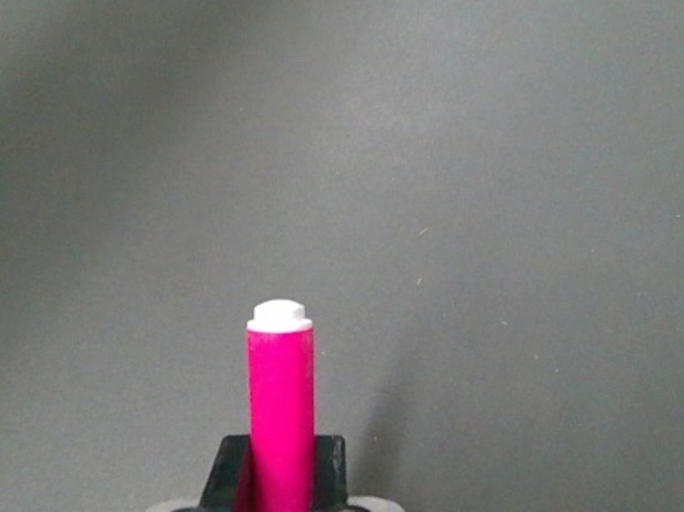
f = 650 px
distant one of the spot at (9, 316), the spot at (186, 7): the spot at (186, 7)
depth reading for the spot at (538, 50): 39 cm
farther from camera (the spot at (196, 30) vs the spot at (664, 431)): the spot at (196, 30)
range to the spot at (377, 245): 32 cm
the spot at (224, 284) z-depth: 31 cm
